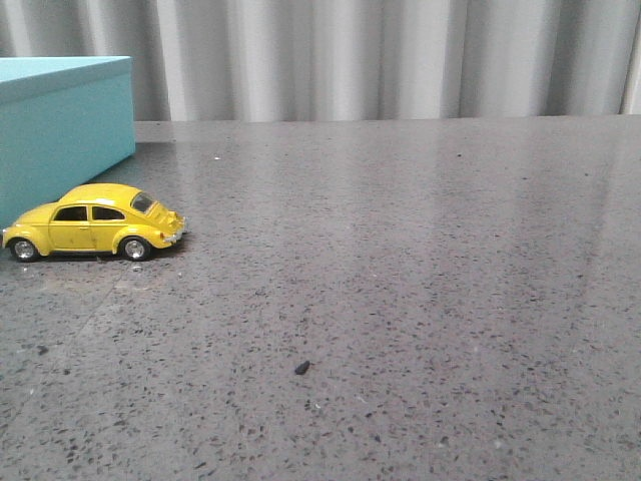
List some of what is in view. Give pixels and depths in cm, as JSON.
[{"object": "grey pleated curtain", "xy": [192, 59], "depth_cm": 70.8}]
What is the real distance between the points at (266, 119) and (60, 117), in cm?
35.3
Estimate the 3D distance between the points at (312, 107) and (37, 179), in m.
0.498
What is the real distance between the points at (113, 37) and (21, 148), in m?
0.408
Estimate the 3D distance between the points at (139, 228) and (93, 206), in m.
0.031
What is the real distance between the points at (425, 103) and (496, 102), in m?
0.119
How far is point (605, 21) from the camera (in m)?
0.678
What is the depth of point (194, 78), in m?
0.719
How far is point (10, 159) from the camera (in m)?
0.344
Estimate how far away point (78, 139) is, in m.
0.432
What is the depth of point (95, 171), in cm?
46.7
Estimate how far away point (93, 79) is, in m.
0.444
